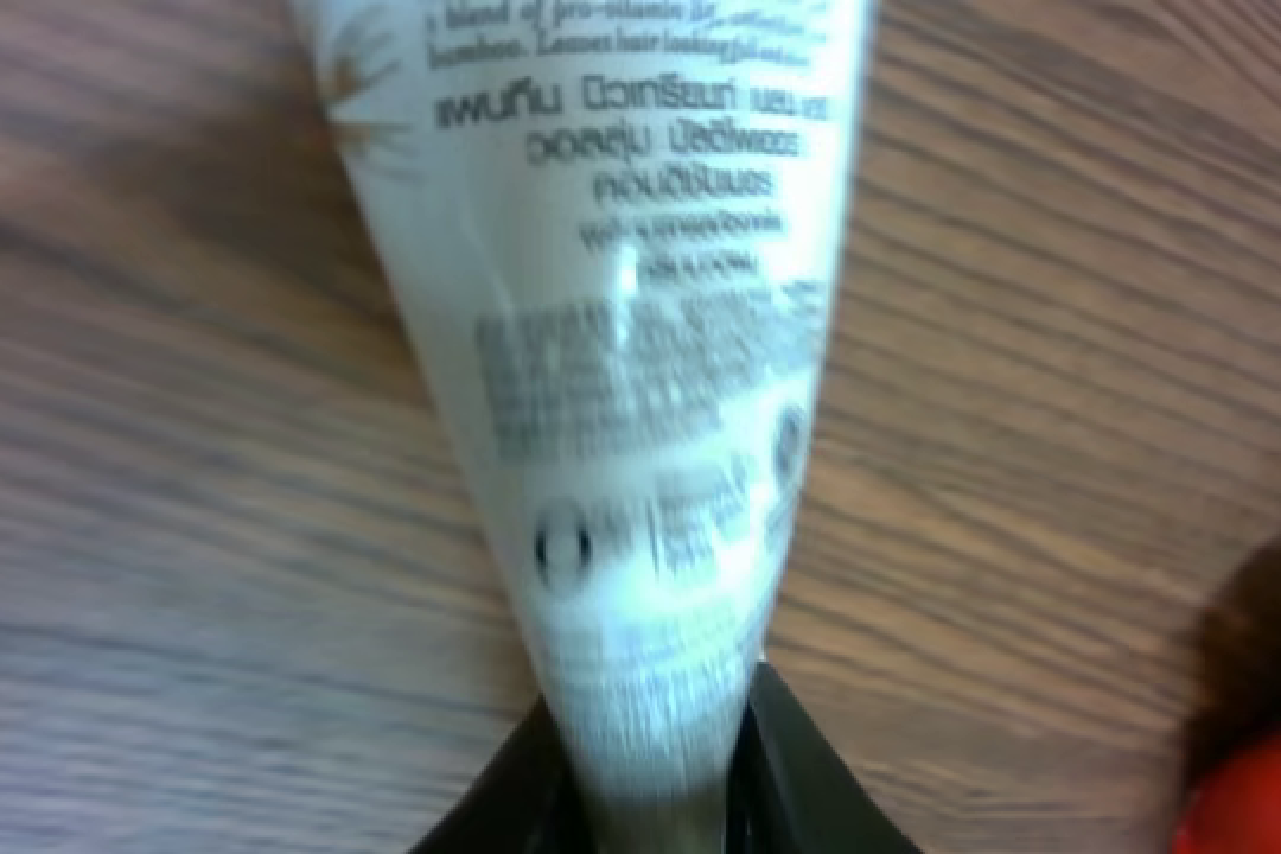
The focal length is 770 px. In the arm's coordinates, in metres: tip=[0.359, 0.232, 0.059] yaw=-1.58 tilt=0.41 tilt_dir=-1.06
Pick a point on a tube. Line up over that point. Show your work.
Tube: at (596, 145)
Going straight down, the gripper lands at: (554, 533)
Offset right in the image ≈ -0.011 m (measured parallel to the ground, though from here the point appears right of the landing spot)
Offset up in the image ≈ 0.064 m
Image right, in the arm's axes = (cos(yaw), sin(yaw)) = (cos(-1.58), sin(-1.58)) = (-0.009, -1.000)
Image up, in the arm's axes = (-sin(yaw), cos(yaw)) = (1.000, -0.009)
Move = offset right × image right + offset up × image up = -0.011 × (-0.009, -1.000) + 0.064 × (1.000, -0.009) = (0.064, 0.010) m
Target = tip + move = (0.359, 0.232) + (0.064, 0.010) = (0.423, 0.242) m
Length of the move = √(0.064² + 0.010²) = 0.065 m
Lined up already (within 0.02 m)? 0.065 ≥ 0.02, so no
